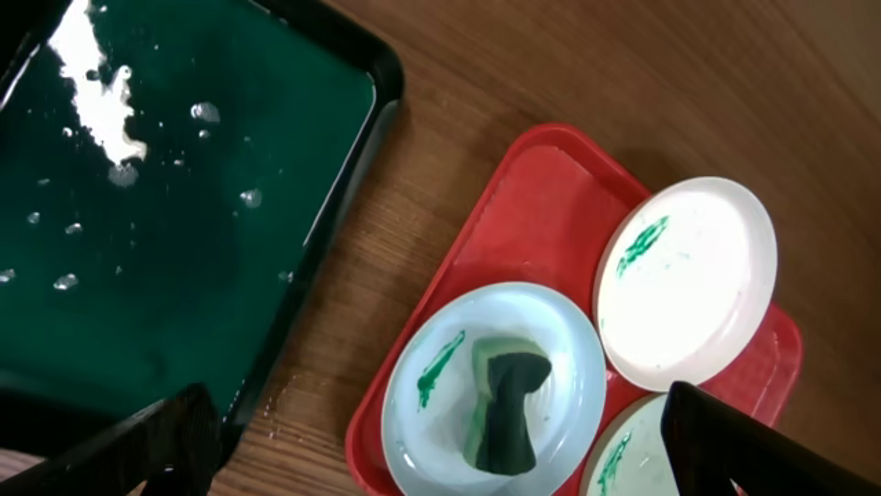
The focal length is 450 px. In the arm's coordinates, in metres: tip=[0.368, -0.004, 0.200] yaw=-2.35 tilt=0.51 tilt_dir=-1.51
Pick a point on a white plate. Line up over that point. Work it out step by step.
White plate: pixel (515, 309)
Spot straight below the gripper: (326, 273)
Offset right in the picture ~ 0.139 m
Offset up in the picture ~ -0.033 m
Picture right, in the arm's axes = (cos(yaw), sin(yaw)) = (cos(-2.35), sin(-2.35)) = (-0.703, -0.711)
Picture up, in the arm's axes = (-sin(yaw), cos(yaw)) = (0.711, -0.703)
Move = offset right * picture right + offset up * picture up = 0.139 * (-0.703, -0.711) + (-0.033) * (0.711, -0.703) = (-0.121, -0.076) m
New position = tip + move = (0.368, -0.004) + (-0.121, -0.076) = (0.247, -0.080) m
Distance to move = sqrt((-0.121)**2 + (-0.076)**2) = 0.143 m
Lined up already (within 0.02 m)? 0.143 >= 0.02, so no
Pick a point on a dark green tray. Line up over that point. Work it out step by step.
Dark green tray: pixel (194, 261)
Spot straight below the gripper: (326, 273)
Offset right in the picture ~ -0.077 m
Offset up in the picture ~ 0.011 m
Picture right, in the arm's axes = (cos(yaw), sin(yaw)) = (cos(-2.35), sin(-2.35)) = (-0.703, -0.711)
Picture up, in the arm's axes = (-sin(yaw), cos(yaw)) = (0.711, -0.703)
Move = offset right * picture right + offset up * picture up = -0.077 * (-0.703, -0.711) + 0.011 * (0.711, -0.703) = (0.062, 0.047) m
New position = tip + move = (0.368, -0.004) + (0.062, 0.047) = (0.430, 0.043) m
Distance to move = sqrt(0.062**2 + 0.047**2) = 0.078 m
Lined up already (within 0.02 m)? 0.078 >= 0.02, so no
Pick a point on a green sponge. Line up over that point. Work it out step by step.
Green sponge: pixel (512, 364)
Spot straight below the gripper: (326, 273)
Offset right in the picture ~ 0.121 m
Offset up in the picture ~ -0.064 m
Picture right, in the arm's axes = (cos(yaw), sin(yaw)) = (cos(-2.35), sin(-2.35)) = (-0.703, -0.711)
Picture up, in the arm's axes = (-sin(yaw), cos(yaw)) = (0.711, -0.703)
Move = offset right * picture right + offset up * picture up = 0.121 * (-0.703, -0.711) + (-0.064) * (0.711, -0.703) = (-0.131, -0.041) m
New position = tip + move = (0.368, -0.004) + (-0.131, -0.041) = (0.237, -0.045) m
Distance to move = sqrt((-0.131)**2 + (-0.041)**2) = 0.137 m
Lined up already (within 0.02 m)? 0.137 >= 0.02, so no
